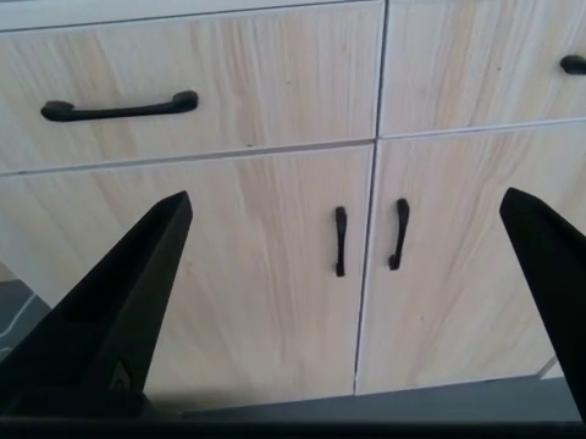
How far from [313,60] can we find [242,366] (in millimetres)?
698

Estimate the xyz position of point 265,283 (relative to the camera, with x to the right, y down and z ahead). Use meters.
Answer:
(-0.039, 0.094, 0.598)

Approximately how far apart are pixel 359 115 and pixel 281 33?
0.109m

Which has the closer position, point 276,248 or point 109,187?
point 109,187

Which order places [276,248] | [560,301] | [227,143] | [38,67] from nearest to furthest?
[560,301] < [38,67] < [227,143] < [276,248]

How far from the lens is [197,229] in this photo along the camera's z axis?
0.491 metres

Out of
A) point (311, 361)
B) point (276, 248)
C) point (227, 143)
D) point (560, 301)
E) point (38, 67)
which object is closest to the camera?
point (560, 301)

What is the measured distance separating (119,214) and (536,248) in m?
0.438

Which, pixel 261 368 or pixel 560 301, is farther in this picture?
pixel 261 368

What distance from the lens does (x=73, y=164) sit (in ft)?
1.309

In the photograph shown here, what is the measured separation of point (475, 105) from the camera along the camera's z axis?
0.390 meters

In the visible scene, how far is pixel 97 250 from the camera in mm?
507

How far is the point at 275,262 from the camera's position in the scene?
22.00 inches

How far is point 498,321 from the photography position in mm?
810

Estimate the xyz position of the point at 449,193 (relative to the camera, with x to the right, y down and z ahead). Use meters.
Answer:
(0.195, -0.033, 0.486)

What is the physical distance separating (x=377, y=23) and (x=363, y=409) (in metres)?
1.006

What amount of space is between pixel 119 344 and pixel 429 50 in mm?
347

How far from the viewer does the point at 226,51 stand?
0.323m

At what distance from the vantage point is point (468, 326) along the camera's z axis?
814 millimetres

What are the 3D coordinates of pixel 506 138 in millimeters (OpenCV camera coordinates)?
(237, -90, 430)

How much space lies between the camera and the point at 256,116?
1.222 ft

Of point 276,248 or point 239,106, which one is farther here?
point 276,248

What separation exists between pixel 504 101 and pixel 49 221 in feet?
1.643
